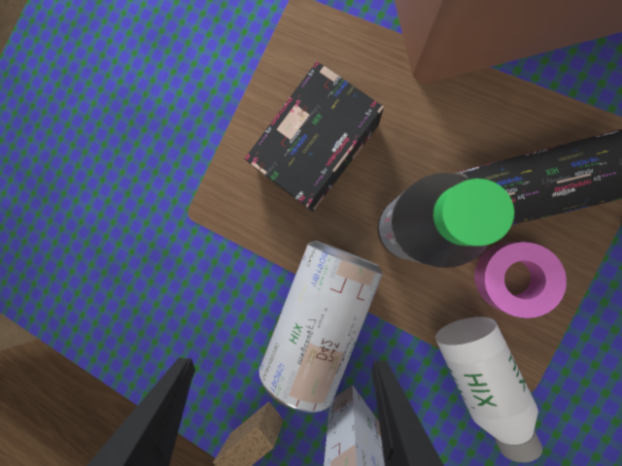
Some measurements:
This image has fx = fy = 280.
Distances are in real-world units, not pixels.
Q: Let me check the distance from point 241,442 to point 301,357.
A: Around 104 mm.
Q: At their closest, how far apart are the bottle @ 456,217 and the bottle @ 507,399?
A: Around 65 mm.
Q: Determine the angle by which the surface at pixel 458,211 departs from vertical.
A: Around 90°.
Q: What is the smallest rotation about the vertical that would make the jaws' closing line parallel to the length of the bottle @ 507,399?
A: Around 65°.
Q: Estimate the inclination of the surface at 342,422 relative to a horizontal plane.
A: Around 90°.
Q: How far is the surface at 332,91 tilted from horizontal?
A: Around 0°.
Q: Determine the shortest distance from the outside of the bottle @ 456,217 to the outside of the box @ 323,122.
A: Around 53 mm.
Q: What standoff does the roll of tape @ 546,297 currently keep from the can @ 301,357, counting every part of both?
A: Around 87 mm.
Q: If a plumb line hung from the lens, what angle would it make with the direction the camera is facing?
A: Around 7°.
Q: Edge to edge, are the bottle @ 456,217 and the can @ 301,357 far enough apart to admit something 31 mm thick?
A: No.
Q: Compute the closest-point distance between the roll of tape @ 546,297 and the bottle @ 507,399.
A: Around 12 mm.
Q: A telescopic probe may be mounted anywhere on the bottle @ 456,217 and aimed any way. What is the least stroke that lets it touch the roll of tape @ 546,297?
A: Around 39 mm.
